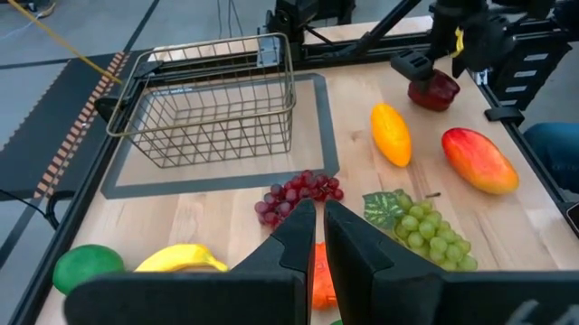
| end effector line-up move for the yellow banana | Left 6.3 inches; down 7.5 inches |
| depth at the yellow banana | 15.3 inches |
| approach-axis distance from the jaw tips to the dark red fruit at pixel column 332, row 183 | 12.0 inches |
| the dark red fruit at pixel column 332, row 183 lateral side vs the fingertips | Right |
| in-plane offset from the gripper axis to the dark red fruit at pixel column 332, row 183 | Right 1.9 inches; down 4.7 inches |
